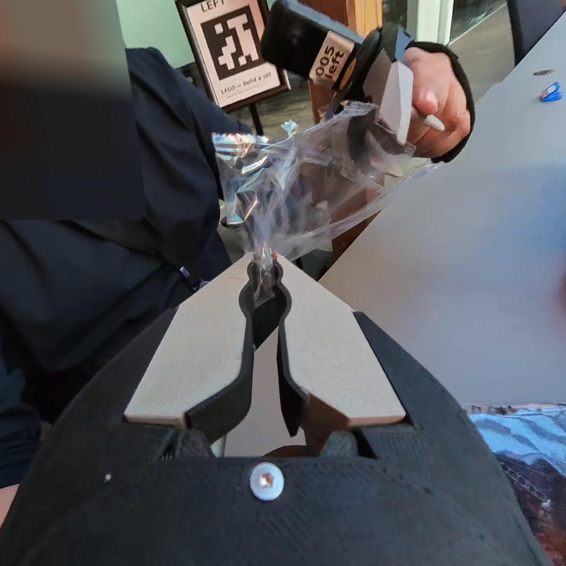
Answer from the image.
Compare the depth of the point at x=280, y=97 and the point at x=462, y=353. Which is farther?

Between the point at x=462, y=353 and the point at x=280, y=97, the one that lies farther from the camera is the point at x=280, y=97.

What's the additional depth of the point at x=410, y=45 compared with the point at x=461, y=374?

Subtracting the depth of the point at x=461, y=374 from that of the point at x=410, y=45 gives 0.039 metres.

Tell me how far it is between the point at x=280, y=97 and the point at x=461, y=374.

The point at x=280, y=97 and the point at x=461, y=374 are 4.818 metres apart.

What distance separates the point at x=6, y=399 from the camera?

In this image, the depth of the point at x=6, y=399 is roughly 0.233 metres.

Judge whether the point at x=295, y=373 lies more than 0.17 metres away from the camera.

No.

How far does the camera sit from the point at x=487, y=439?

The point at x=487, y=439 has a depth from the camera of 0.184 metres.

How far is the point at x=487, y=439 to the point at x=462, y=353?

As the crow flies, the point at x=487, y=439 to the point at x=462, y=353 is 0.064 metres.

